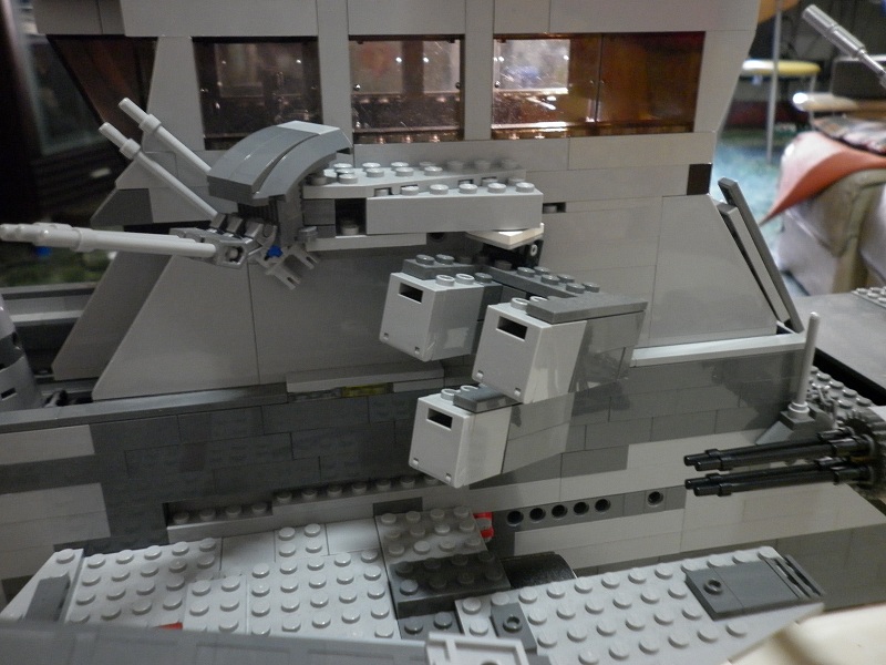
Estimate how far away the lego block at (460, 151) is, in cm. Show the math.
Edges: (353, 155), (568, 155)
Real size ~ 6.4 cm
Apparent size = 568 - 353 = 215 px
Focal length ~ 740 px
Depth = focal length * real size / apparent size = 740 * 6.4 / 215 = 22.0 cm
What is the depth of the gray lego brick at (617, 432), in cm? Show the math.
Edges: (584, 438), (650, 431)
Real size ~ 2.3 cm
Apparent size = sqrt((650 - 584)**2 + (438 - 431)**2) = 66 px
Depth = focal length * real size / apparent size = 740 * 2.3 / 66 = 25.8 cm
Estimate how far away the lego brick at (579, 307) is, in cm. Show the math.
Edges: (526, 312), (646, 302)
Real size ~ 3.1 cm
Apparent size = sqrt((646 - 526)**2 + (312 - 302)**2) = 120 px
Depth = focal length * real size / apparent size = 740 * 3.1 / 120 = 19.1 cm
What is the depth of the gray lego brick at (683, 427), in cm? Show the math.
Edges: (651, 429), (715, 422)
Real size ~ 2.3 cm
Apparent size = sqrt((715 - 651)**2 + (429 - 422)**2) = 64 px
Depth = focal length * real size / apparent size = 740 * 2.3 / 64 = 26.6 cm
